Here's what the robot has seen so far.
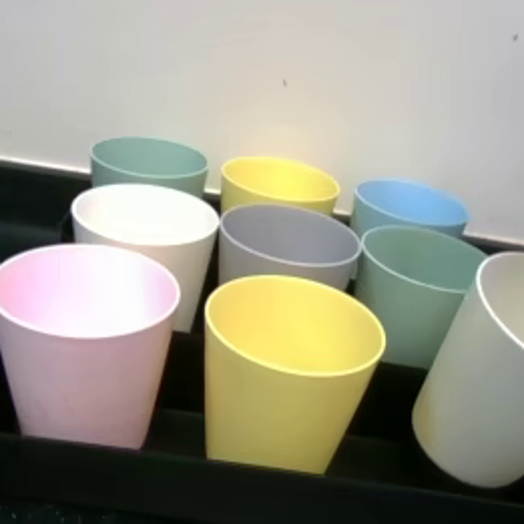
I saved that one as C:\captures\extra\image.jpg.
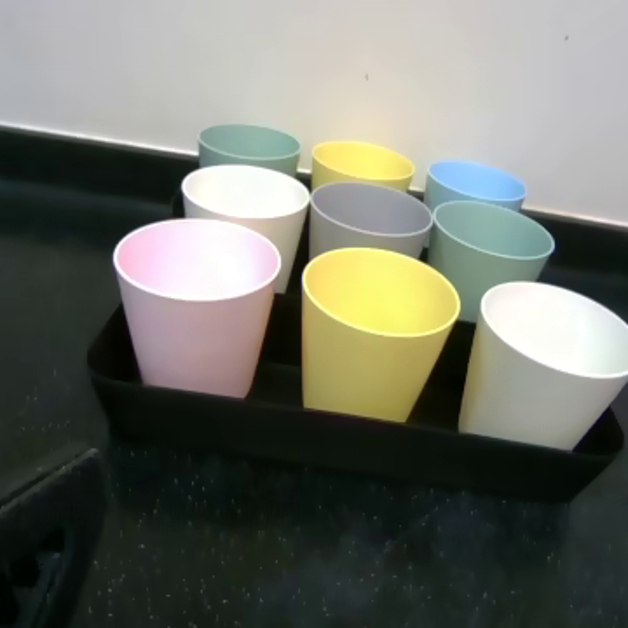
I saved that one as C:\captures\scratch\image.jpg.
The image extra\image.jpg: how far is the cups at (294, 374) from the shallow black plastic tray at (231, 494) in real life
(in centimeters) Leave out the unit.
6.4

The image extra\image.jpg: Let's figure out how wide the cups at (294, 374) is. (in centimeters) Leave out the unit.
6.9

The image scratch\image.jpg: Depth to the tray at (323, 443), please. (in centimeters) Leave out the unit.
28.1

